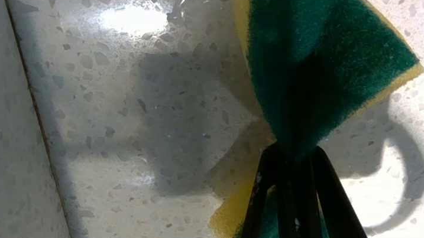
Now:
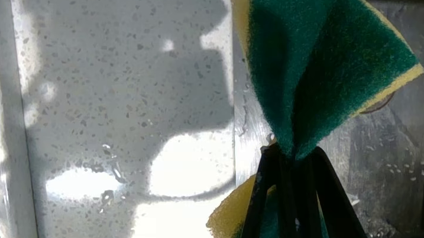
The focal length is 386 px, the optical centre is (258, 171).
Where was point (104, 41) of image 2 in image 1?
out of view
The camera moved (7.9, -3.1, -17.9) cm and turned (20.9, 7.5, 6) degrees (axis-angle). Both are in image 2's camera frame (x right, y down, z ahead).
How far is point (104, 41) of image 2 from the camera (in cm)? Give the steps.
In image 1: out of view, so can't triangulate
Estimated depth ~ 27.7 cm
